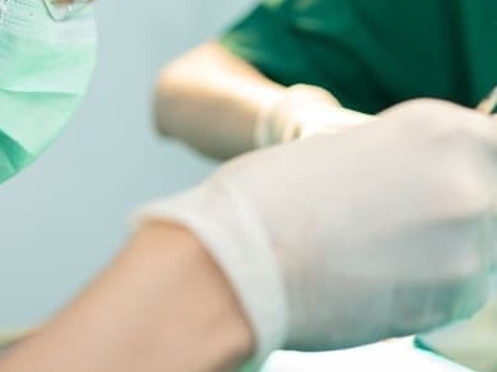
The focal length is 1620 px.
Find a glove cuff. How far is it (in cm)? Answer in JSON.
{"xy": [233, 255], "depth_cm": 64.3}
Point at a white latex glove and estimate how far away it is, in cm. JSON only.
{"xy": [361, 225], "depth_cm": 67.9}
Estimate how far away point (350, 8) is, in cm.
119.5
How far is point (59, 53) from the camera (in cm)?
90.5
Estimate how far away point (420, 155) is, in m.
0.71
